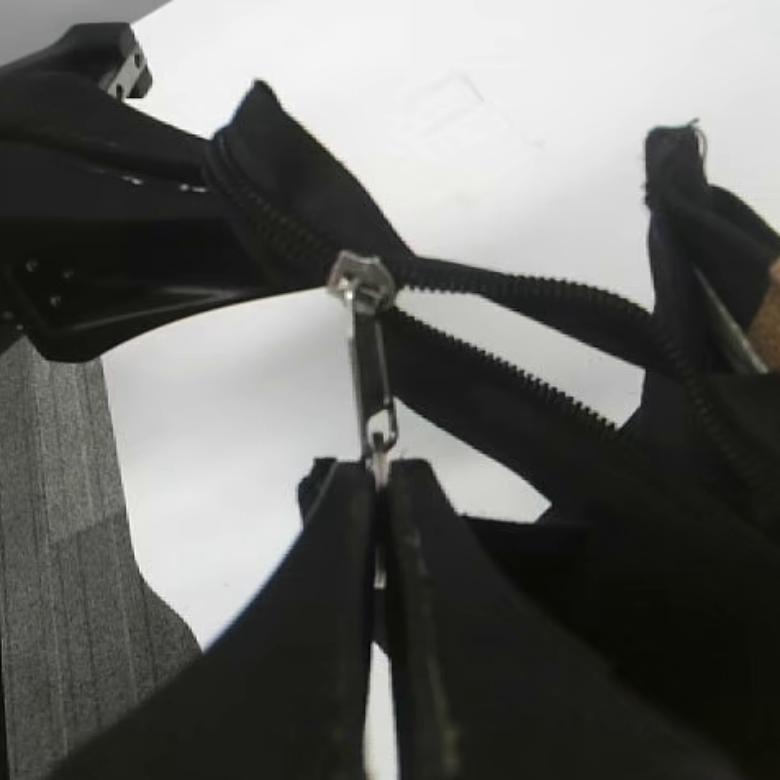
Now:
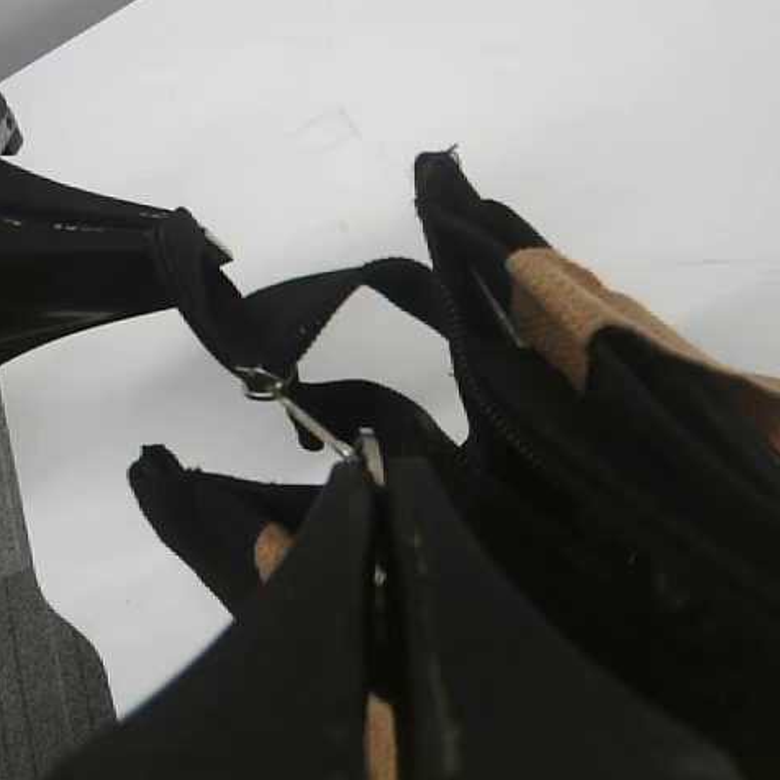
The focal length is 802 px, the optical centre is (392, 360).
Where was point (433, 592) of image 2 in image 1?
on the gripper
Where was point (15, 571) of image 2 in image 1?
[87, 525]
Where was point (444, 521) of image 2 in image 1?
on the gripper
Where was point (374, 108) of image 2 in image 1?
[503, 77]
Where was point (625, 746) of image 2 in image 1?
on the gripper
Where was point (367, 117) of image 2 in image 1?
[496, 86]
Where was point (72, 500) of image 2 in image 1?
[172, 477]
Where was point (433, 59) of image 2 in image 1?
[571, 25]
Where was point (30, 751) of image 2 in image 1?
[95, 703]
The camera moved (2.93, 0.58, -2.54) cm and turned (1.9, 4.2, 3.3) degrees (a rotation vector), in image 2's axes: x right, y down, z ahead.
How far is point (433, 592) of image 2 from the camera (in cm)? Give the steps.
In image 1: it moves with the camera, so can't triangulate
Depth ≈ 8.3 cm
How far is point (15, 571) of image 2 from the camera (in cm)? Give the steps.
In image 1: (87, 525)
Lens distortion: small
With the camera's turn undone = (87, 525) rotated by (-1.9, -4.2, -3.3) degrees = (26, 578)
Parallax in x = 26 - 15 = 11 px
Pixels from centre = 26 - 392 = -366 px
Depth = (focal length · move right - pixels from centre · move ahead) / parallax = (802 · 2.93 - (-366) · (-2.54)) / 11 = (2349.86 - 929.64) / 11 = 1420.22 / 11 = 129.1 cm
